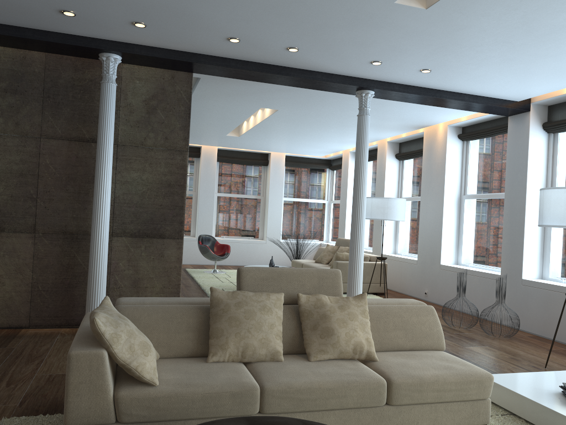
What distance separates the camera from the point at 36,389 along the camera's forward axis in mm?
3464

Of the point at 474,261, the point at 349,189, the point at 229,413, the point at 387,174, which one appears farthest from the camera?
the point at 349,189

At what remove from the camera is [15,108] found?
5.09m

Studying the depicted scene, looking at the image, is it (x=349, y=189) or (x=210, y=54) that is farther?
(x=349, y=189)

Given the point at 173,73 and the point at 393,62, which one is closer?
the point at 393,62

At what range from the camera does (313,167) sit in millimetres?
13535

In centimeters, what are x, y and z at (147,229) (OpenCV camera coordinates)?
(-152, 19, 548)

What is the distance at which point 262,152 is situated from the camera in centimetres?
1293

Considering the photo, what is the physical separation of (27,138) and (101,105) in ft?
2.81

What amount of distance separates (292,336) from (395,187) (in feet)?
24.2

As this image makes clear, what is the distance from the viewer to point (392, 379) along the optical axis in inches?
117

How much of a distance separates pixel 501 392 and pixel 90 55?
491 centimetres

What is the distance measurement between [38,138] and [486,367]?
5.04 metres

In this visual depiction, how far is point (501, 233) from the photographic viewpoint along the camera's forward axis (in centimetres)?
734

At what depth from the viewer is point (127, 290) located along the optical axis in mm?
5418

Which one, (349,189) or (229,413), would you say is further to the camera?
(349,189)

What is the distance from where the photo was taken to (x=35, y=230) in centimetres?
514

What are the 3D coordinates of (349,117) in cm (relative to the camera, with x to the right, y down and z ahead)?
(108, -155, 796)

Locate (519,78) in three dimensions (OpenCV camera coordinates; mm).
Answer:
(2627, -1490, 5449)

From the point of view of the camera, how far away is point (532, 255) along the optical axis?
21.4 feet

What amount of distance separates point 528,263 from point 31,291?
605 centimetres

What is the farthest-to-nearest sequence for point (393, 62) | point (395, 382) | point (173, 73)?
point (173, 73) → point (393, 62) → point (395, 382)

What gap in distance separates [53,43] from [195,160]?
7886mm
